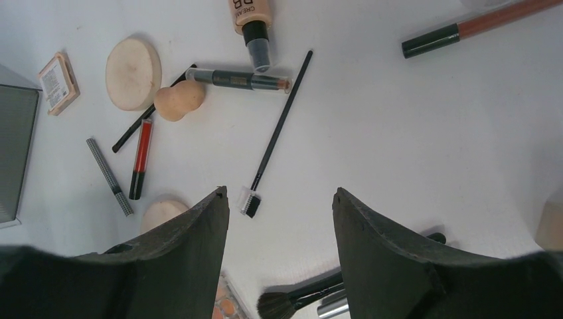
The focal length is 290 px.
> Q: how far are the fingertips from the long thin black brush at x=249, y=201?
about 15.6 centimeters
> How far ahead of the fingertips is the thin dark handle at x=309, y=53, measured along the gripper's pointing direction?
about 16.2 centimeters
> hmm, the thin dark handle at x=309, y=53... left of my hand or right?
right
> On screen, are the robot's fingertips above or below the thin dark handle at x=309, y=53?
below
